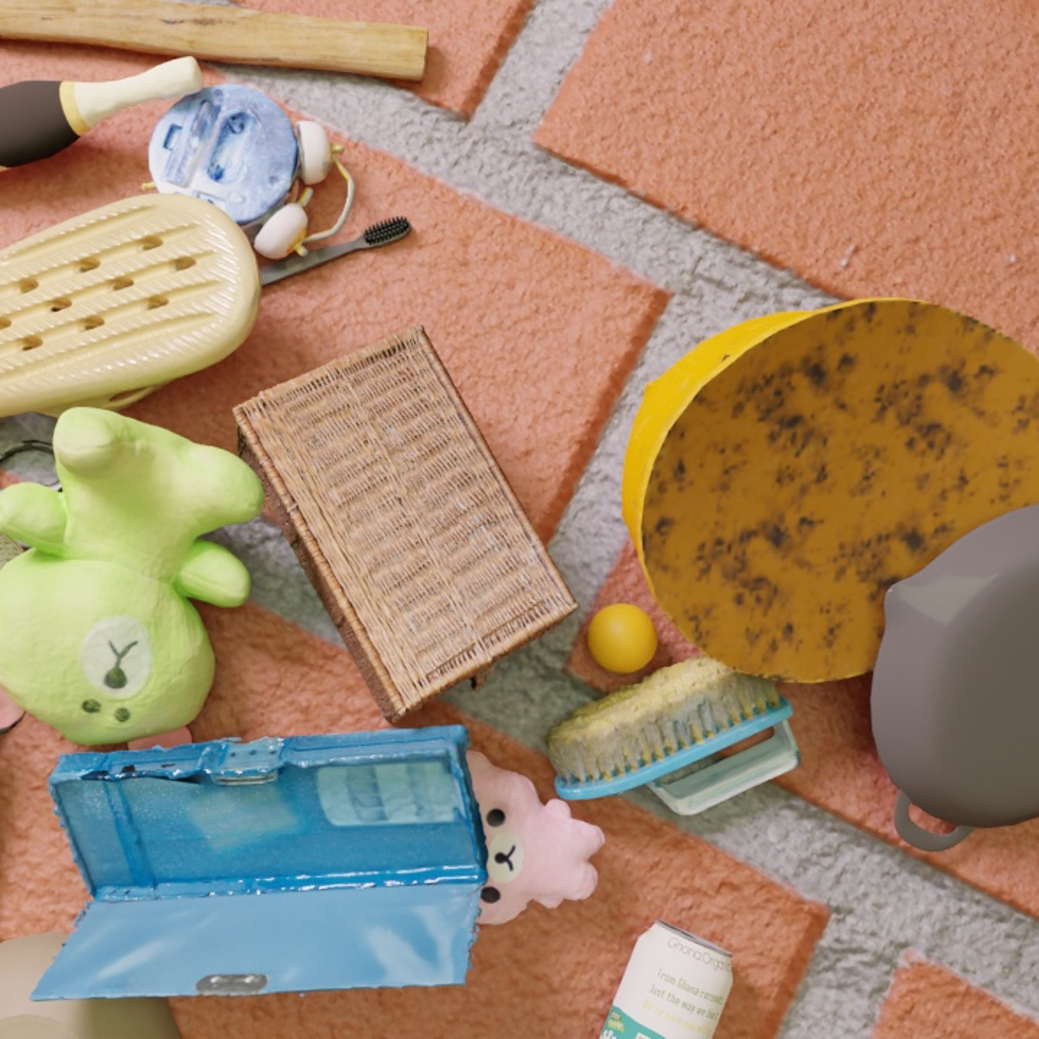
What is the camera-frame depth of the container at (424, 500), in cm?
73.5
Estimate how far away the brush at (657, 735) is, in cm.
74.7
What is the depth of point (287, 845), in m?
0.628
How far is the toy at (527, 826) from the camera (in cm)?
73.5
